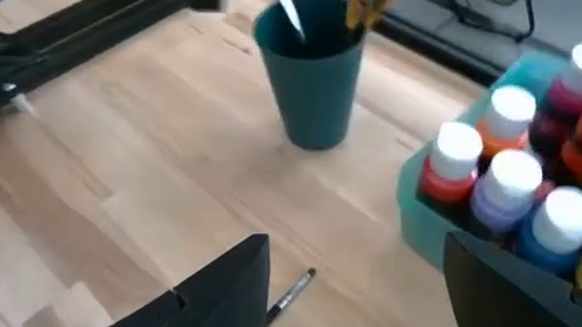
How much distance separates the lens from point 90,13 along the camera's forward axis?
507 millimetres

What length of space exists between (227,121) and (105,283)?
0.562 ft

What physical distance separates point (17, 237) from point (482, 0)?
6.706 feet

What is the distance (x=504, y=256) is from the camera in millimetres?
85

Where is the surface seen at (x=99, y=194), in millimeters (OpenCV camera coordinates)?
(-156, 25, 374)

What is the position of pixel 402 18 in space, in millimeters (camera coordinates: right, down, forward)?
(119, -154, 466)

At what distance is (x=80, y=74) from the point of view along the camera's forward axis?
475mm

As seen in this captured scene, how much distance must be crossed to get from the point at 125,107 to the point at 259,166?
0.155m

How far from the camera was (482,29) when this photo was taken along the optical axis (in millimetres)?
1821

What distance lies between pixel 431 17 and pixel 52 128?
5.898ft

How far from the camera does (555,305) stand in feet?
0.211

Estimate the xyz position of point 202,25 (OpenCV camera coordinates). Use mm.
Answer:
(-98, -156, 512)

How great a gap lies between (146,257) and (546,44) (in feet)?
6.259

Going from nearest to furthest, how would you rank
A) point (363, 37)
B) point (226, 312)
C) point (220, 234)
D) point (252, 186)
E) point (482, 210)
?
point (226, 312) < point (482, 210) < point (363, 37) < point (220, 234) < point (252, 186)

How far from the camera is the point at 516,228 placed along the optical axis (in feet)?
0.802

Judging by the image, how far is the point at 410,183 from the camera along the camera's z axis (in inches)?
11.00

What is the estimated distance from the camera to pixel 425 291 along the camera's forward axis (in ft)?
0.979

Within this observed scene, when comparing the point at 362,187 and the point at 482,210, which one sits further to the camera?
the point at 362,187

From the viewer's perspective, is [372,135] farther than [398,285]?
Yes

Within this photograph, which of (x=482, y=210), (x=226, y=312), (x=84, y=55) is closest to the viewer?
(x=226, y=312)

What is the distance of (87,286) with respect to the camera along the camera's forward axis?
32.4 cm

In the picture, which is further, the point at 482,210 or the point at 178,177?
the point at 178,177

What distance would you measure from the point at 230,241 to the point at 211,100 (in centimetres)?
15.6
